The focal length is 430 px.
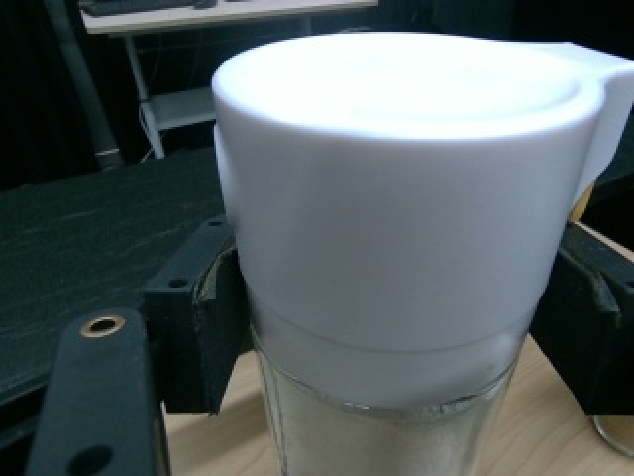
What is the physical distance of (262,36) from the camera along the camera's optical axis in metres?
1.84

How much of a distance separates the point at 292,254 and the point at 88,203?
30.0 centimetres

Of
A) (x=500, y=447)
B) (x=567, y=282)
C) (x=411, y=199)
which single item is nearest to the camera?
(x=411, y=199)

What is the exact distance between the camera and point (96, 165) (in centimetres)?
200.2

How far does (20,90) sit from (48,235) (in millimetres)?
1820

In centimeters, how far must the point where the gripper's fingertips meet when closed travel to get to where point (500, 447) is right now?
28.2

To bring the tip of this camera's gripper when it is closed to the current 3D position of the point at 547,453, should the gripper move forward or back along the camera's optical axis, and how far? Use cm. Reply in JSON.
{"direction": "forward", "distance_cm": 19.7}

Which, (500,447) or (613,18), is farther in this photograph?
(613,18)

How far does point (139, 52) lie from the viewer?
5.704 feet

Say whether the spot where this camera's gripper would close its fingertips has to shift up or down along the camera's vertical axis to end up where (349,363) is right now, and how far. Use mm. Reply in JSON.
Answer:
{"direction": "down", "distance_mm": 19}

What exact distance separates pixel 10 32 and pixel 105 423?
81.05 inches

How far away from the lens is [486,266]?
6.0 centimetres

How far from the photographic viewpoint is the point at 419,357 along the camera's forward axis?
0.07 meters

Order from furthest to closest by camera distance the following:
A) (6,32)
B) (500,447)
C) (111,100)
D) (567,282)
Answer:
(111,100) > (6,32) > (500,447) > (567,282)

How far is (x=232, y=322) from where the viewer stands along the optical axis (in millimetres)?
85

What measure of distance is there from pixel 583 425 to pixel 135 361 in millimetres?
373

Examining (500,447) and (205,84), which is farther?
(205,84)

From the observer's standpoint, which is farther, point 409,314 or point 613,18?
point 613,18

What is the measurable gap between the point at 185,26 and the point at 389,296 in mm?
1479

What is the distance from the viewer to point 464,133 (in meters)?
0.05

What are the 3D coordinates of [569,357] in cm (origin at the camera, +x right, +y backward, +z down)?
(4.8, -7.7, 2.3)

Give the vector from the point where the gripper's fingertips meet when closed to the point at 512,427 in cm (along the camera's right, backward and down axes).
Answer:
(13.5, -21.5, 14.7)

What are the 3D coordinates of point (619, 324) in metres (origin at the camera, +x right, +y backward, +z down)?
(0.049, -0.066, 0.014)

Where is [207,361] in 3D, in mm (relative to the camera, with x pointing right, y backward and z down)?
(-19, -75, 21)

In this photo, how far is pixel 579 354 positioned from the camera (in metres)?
0.07

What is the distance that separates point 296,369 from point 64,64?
211.5cm

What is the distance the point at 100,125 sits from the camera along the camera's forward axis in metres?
1.98
